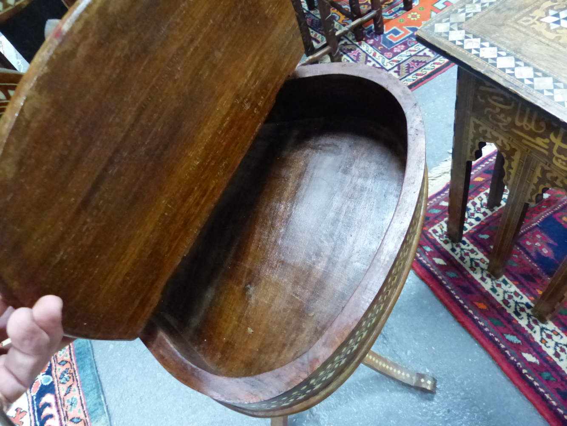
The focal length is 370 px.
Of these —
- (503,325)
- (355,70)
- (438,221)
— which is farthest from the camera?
(438,221)

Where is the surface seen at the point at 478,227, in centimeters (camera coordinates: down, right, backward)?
(5, 66, -124)

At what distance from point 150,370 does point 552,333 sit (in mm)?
1212

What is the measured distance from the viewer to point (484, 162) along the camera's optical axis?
1.36 meters

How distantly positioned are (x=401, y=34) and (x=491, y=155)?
872 mm

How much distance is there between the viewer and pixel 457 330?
108 centimetres

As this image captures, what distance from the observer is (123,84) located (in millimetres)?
451

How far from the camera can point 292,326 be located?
1.99ft

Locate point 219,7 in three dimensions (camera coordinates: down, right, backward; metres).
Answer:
(-0.30, -0.09, -0.55)

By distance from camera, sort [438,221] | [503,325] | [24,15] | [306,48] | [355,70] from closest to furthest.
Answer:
[355,70] < [24,15] < [503,325] < [438,221] < [306,48]

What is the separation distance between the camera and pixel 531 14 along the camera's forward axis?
0.72 meters

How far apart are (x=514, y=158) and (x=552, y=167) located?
9 cm

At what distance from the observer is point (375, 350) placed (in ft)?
3.62

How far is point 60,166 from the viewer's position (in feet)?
1.35

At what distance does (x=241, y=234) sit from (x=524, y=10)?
714mm

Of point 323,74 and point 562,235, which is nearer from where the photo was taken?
point 323,74

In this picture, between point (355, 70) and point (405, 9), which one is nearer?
point (355, 70)

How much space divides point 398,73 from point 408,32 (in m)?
0.33

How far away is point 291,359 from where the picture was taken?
0.57 m

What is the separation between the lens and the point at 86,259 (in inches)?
18.5

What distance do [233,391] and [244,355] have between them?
18 centimetres

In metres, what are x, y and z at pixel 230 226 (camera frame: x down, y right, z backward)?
(0.03, -0.11, -0.75)

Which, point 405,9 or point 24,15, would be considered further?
point 405,9
